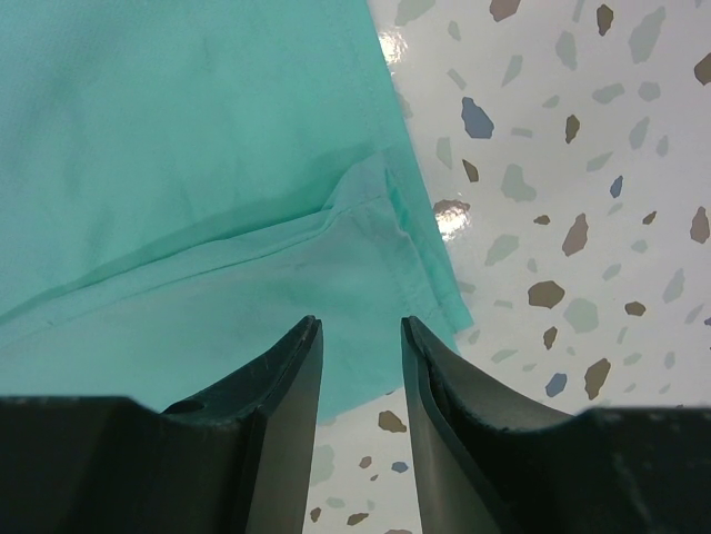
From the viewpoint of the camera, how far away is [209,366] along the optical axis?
0.704 feet

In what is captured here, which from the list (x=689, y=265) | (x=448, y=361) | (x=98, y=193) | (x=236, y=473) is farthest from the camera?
(x=689, y=265)

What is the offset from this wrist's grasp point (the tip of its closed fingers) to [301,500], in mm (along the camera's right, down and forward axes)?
(-14, 36, -45)

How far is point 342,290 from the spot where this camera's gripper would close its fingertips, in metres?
0.06

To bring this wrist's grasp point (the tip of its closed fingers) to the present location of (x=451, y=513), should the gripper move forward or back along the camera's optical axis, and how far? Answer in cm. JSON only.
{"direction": "back", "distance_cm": 7.9}

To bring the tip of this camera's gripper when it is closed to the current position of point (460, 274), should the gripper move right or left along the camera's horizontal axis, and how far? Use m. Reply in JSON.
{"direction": "right", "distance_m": 0.050}

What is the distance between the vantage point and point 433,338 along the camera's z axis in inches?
4.73

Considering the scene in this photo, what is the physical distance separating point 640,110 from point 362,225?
0.492 feet

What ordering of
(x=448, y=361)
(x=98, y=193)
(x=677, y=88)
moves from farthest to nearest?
(x=677, y=88), (x=98, y=193), (x=448, y=361)

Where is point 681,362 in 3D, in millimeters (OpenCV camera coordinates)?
(192, 53, 262)

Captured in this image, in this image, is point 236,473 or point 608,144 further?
point 608,144

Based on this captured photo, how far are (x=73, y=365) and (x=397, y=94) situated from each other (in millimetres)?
196

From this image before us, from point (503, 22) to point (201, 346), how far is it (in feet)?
0.67

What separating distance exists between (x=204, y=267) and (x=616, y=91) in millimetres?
212

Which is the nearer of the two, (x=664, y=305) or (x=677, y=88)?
(x=677, y=88)

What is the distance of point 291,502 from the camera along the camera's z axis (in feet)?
0.30

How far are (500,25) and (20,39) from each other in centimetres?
19.6

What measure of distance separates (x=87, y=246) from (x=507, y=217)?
0.646 feet

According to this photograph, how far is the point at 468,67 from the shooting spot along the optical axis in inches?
7.71

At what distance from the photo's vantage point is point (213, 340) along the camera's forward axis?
211 millimetres

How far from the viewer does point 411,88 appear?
0.19 meters

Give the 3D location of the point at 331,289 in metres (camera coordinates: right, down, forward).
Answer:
(-0.016, 0.008, 0.211)

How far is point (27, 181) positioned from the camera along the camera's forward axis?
181 millimetres

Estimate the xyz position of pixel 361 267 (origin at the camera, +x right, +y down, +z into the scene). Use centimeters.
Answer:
(-0.1, -0.3, 20.9)

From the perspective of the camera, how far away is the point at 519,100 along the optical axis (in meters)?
0.20

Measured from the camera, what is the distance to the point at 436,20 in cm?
18.8

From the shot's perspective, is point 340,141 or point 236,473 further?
point 340,141
